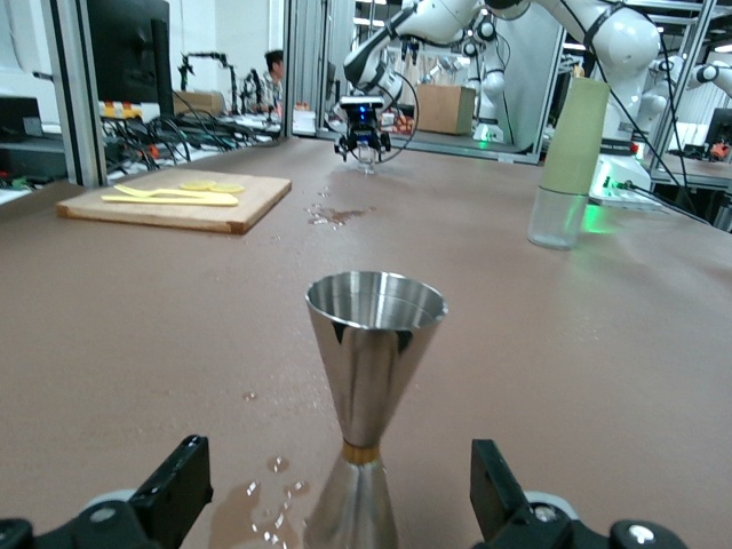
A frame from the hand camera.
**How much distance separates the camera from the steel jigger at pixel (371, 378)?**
The depth is 139 millimeters.

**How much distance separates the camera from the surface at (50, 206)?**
The depth is 596 millimeters.

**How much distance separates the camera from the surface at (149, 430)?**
The depth is 240 millimeters.

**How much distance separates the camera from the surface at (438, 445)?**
The depth is 252 millimeters.

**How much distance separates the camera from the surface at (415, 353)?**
The depth is 141 millimeters.

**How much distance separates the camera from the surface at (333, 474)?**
The depth is 182 millimeters.

